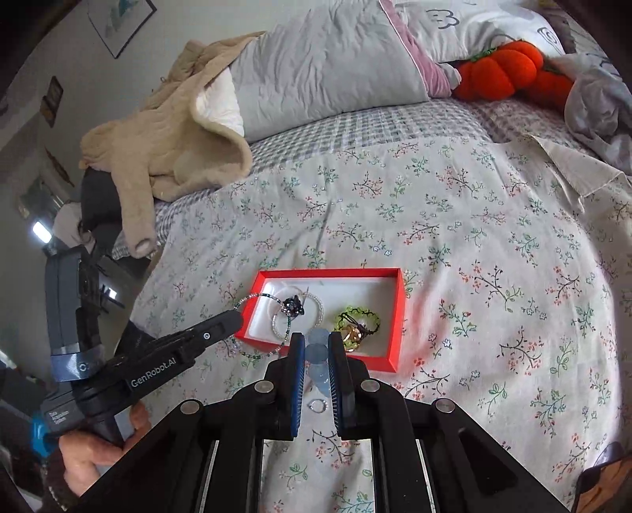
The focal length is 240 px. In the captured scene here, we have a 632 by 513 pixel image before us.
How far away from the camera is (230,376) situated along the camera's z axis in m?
0.306

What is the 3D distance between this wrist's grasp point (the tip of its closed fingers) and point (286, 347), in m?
0.118

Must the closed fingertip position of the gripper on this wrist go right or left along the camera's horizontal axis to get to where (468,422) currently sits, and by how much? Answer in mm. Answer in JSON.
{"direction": "right", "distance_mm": 44}

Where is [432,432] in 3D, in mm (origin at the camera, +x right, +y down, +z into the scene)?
(36, 48, 58)

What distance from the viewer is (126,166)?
72.7 centimetres

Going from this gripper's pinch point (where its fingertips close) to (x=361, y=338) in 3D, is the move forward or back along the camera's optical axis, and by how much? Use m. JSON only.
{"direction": "forward", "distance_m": 0.085}

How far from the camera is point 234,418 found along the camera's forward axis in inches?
2.40

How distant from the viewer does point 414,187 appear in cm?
36.7

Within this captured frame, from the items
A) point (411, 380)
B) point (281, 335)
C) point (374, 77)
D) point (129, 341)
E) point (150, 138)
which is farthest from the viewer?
point (150, 138)

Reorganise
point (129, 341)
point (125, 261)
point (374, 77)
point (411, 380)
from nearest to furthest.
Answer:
point (411, 380), point (129, 341), point (374, 77), point (125, 261)

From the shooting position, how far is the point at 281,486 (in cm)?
19.0

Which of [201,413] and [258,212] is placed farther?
[258,212]

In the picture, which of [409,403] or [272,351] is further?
[272,351]

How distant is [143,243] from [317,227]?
0.738 m

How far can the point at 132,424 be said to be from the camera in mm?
107

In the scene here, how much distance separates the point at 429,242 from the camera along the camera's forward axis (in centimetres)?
29.1

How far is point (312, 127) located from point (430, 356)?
26.05 inches

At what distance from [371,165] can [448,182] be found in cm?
14.2

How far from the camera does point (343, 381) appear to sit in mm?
79

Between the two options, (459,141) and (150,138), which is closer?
(459,141)

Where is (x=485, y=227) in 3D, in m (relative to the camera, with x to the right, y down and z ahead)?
(0.225, -0.068, 0.266)

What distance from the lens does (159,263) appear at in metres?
0.627

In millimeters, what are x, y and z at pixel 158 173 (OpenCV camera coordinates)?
(-676, -447, 805)

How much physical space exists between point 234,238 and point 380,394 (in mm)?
484

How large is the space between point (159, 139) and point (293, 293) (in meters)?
0.978

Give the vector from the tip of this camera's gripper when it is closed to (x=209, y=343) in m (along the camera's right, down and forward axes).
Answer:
(-0.083, 0.013, 0.038)

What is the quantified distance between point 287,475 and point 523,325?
0.300 metres
